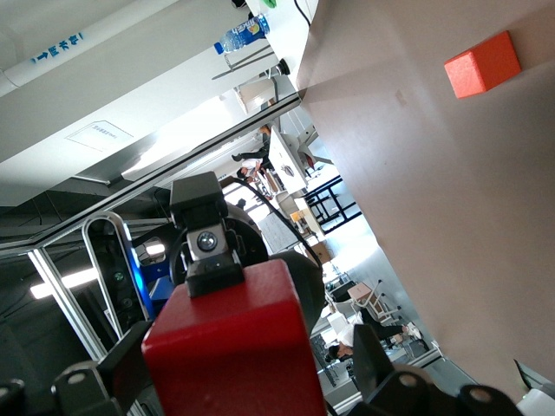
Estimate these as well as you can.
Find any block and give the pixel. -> (234, 351)
